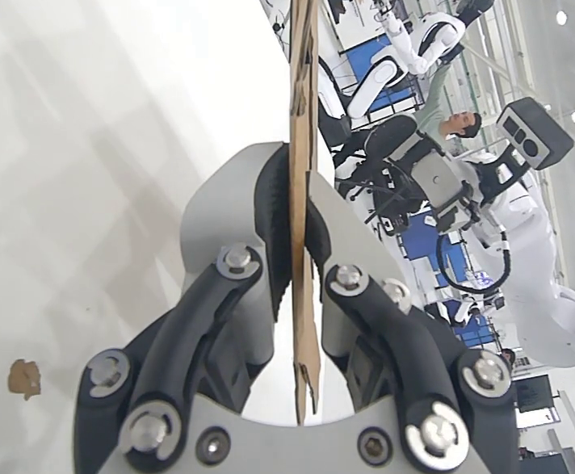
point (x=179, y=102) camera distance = 0.274m
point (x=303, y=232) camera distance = 0.117m
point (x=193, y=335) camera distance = 0.079m
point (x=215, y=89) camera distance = 0.334m
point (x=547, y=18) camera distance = 4.835m
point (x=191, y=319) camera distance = 0.082m
